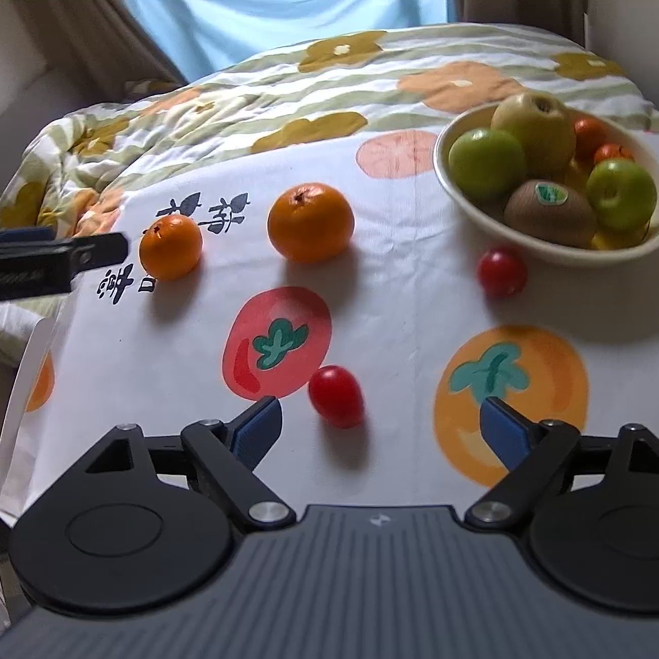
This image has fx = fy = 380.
Jaw opening for the red round fruit at (335, 393)?
2.7 cm.
Give me the range from the camera to the red round fruit at (335, 393).
19.2 cm.
